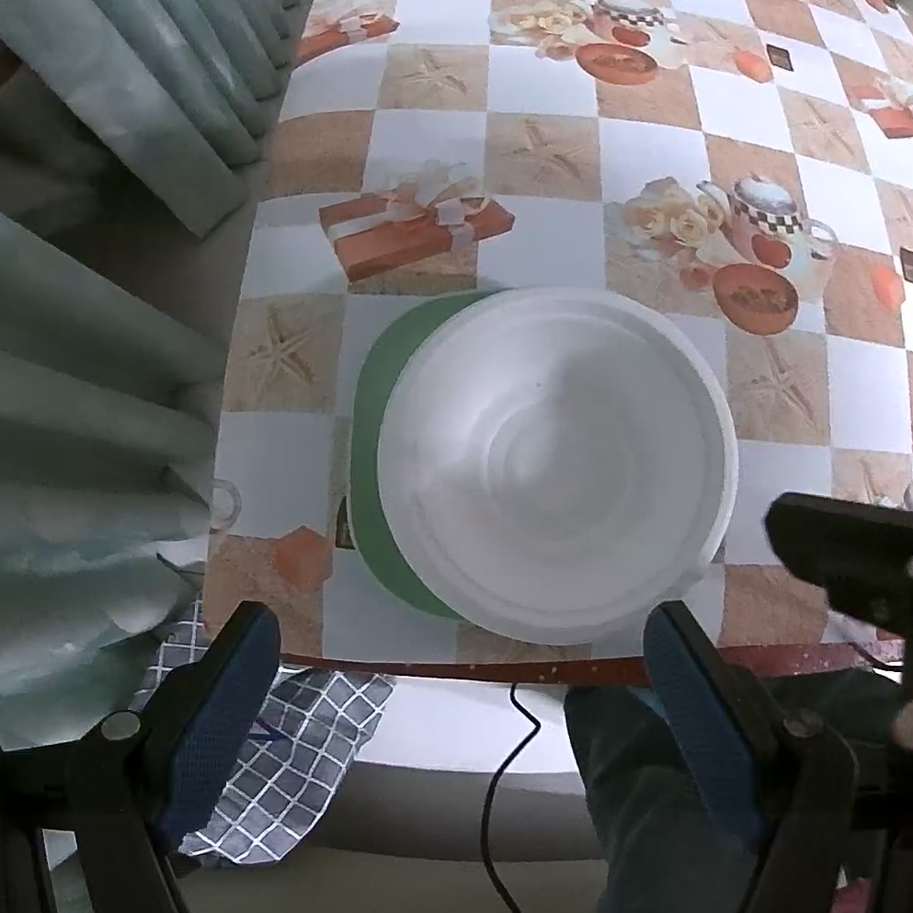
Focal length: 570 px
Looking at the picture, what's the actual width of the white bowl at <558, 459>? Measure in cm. 11.4 centimetres
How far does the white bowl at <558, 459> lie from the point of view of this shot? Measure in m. 0.209 metres
